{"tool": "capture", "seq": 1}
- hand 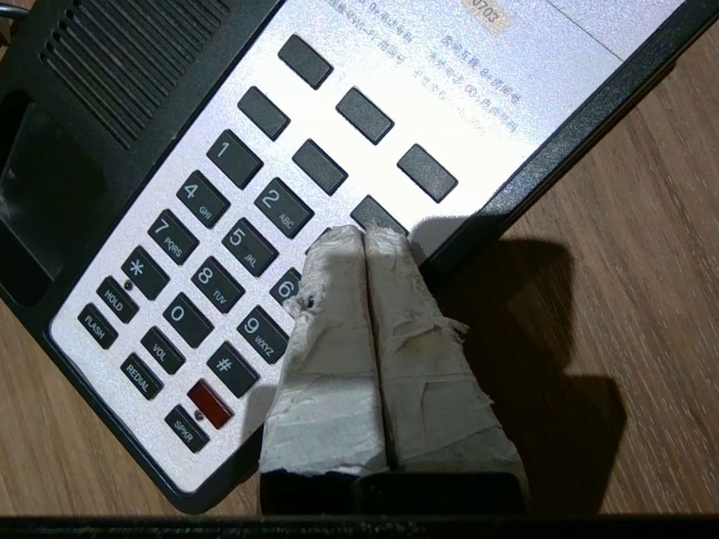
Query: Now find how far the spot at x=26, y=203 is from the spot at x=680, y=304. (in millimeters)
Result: 227
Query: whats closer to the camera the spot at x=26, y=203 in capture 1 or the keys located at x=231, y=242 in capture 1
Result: keys located at x=231, y=242 in capture 1
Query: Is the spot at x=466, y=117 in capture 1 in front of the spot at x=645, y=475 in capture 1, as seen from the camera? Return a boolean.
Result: True
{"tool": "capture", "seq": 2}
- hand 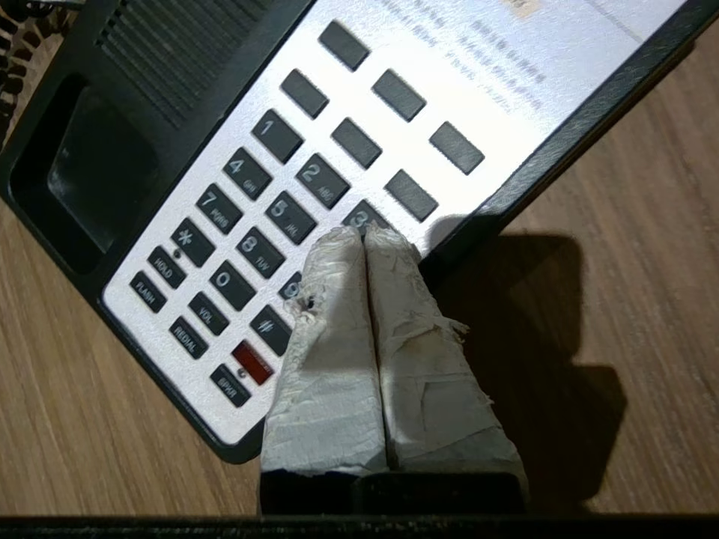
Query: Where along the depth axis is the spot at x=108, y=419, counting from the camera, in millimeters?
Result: 209
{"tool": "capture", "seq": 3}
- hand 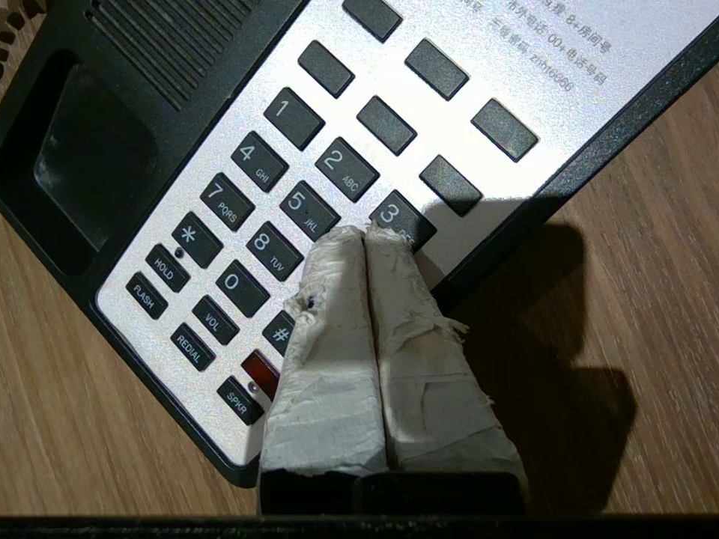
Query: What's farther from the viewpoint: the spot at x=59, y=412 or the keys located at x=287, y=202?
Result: spot at x=59, y=412
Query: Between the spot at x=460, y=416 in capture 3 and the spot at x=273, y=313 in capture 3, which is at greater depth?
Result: spot at x=273, y=313 in capture 3
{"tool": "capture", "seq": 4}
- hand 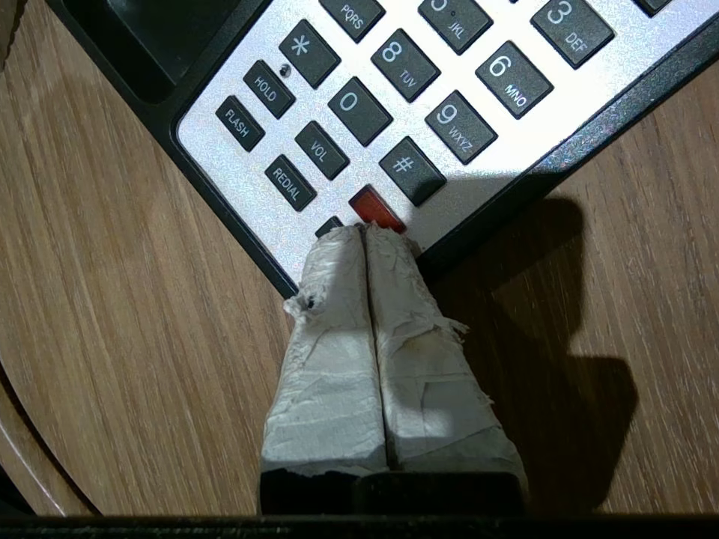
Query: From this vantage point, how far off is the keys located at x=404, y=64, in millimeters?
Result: 119
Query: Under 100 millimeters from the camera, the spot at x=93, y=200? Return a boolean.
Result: False
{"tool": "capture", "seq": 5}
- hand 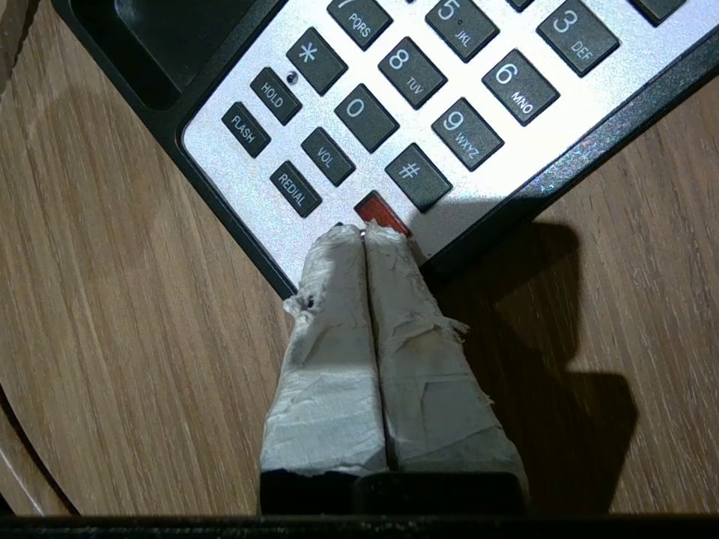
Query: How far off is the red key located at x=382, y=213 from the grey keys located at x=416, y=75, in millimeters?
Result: 35
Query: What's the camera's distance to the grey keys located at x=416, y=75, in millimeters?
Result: 120
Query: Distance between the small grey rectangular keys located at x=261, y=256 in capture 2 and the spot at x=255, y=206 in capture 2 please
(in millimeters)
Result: 16
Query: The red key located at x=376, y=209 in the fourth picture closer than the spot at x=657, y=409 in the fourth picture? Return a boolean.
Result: True
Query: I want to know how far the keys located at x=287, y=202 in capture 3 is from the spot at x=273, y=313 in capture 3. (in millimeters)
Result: 32
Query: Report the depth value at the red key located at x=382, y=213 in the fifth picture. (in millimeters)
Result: 127
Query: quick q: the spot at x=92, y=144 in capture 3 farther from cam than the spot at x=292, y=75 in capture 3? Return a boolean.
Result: True
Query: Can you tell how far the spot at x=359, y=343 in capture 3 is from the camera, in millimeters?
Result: 88
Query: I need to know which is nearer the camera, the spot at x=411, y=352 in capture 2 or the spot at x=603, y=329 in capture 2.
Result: spot at x=411, y=352 in capture 2
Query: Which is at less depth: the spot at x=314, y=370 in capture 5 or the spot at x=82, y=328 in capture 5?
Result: spot at x=314, y=370 in capture 5
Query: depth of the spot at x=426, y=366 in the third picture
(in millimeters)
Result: 85
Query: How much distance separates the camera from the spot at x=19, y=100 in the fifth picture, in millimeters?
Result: 189
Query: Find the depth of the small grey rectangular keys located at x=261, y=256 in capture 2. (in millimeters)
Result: 154
